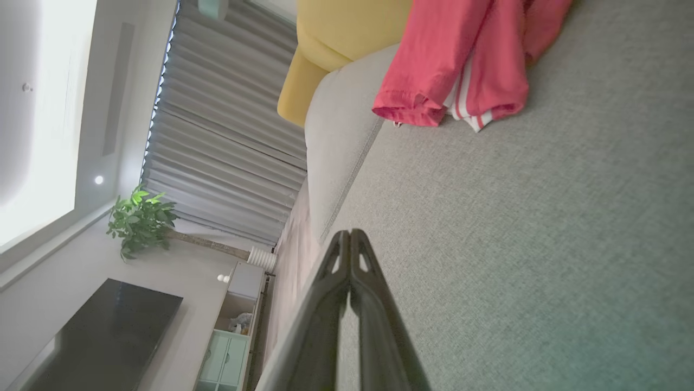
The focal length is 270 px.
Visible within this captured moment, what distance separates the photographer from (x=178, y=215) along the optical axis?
12.856ft

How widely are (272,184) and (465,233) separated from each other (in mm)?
3924

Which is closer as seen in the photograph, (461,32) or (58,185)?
(461,32)

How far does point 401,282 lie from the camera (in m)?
0.21

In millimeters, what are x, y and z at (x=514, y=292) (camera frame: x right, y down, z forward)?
(85, 39, 134)

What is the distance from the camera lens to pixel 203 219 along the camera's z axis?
3.99 meters

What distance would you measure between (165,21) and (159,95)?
32.27 inches

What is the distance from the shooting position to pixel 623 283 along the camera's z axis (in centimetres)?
10.0

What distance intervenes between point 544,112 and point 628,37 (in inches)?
1.84

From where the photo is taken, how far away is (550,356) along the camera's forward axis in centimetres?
11.4

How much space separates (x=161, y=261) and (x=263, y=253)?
1170 millimetres

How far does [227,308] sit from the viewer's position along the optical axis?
284.1 cm

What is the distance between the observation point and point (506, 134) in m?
0.17

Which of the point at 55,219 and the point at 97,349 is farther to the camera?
the point at 55,219

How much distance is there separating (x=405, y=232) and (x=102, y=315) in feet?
9.99

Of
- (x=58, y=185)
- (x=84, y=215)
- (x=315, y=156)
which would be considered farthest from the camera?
(x=84, y=215)

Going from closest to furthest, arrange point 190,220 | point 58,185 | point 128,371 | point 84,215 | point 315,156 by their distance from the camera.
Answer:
point 315,156
point 128,371
point 58,185
point 84,215
point 190,220

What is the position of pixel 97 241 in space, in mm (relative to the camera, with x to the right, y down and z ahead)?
(-2833, 275, 2925)

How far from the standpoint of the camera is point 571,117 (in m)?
0.14

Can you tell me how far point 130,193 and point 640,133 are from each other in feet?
15.51

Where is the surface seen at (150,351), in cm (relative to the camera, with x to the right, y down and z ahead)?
(-162.8, 110.9, 215.0)

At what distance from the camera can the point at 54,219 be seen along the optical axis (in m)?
2.63
